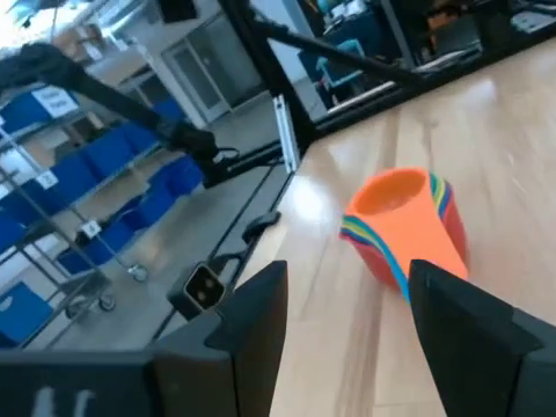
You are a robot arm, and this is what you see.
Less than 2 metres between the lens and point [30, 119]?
Nope.
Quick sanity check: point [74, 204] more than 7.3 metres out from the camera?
Nope.
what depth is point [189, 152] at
I'd estimate 0.81 metres.
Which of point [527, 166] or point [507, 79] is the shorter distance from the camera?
Point [527, 166].
